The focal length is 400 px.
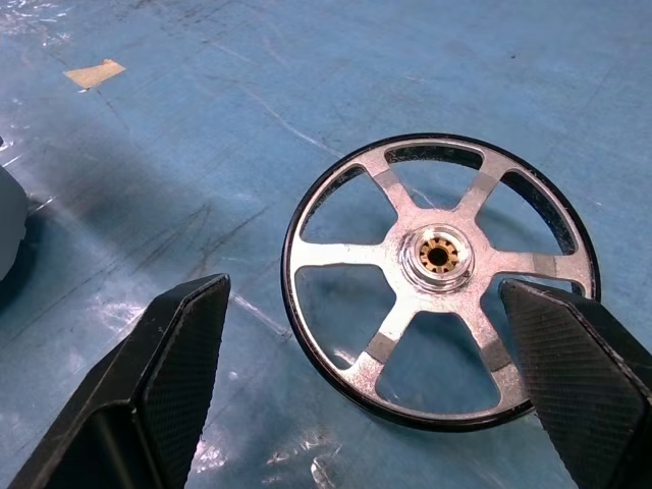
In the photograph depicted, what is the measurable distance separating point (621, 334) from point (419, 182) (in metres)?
0.10

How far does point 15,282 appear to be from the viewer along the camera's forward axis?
0.15 metres

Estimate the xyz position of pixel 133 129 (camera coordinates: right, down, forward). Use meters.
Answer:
(-0.092, -0.058, 0.198)

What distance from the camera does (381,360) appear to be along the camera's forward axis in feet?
0.36

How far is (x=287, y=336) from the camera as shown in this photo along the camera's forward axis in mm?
132

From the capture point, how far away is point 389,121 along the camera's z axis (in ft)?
0.61

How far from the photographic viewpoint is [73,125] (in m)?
0.20

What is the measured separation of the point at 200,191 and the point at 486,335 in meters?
0.13

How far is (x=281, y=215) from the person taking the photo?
0.16 m

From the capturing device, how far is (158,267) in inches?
5.98

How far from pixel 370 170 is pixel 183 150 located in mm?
108

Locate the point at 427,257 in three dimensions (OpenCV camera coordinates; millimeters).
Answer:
(29, 3, 106)

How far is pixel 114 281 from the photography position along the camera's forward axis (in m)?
0.15

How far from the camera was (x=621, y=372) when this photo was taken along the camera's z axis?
0.202ft

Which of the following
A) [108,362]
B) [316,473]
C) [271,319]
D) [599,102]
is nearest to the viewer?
[108,362]

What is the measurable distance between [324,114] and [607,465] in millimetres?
168

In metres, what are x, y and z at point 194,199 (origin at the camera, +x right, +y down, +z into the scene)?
(-0.053, -0.020, 0.170)

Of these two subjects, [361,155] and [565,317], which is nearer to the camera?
[565,317]

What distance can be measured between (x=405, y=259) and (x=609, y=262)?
0.08m

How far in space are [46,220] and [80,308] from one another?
0.05 m

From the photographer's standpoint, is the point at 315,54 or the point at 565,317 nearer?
the point at 565,317

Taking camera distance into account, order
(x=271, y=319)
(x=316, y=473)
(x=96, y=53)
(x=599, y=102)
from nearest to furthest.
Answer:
(x=316, y=473) → (x=271, y=319) → (x=599, y=102) → (x=96, y=53)

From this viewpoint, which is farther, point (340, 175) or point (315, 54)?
point (315, 54)
